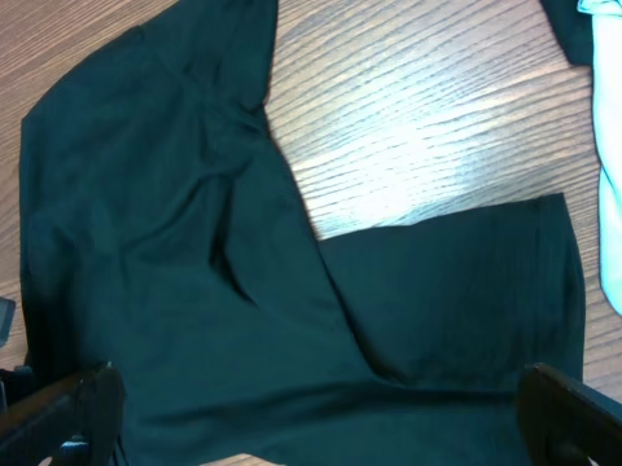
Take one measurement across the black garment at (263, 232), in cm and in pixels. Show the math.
Physical size ≈ 51.8 cm
Endpoints: (22, 232), (572, 232)
Apparent size = 572 - 22 = 550 px
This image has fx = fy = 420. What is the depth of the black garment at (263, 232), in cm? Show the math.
Depth = focal length × physical size / apparent size = 420 × 51.8 / 550 = 39.6 cm
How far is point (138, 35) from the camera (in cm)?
40.4
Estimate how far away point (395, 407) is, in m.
0.358
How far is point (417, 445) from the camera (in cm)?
35.3
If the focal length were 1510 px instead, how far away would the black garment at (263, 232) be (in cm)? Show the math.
Depth = focal length × physical size / apparent size = 1510 × 51.8 / 550 = 142.2 cm
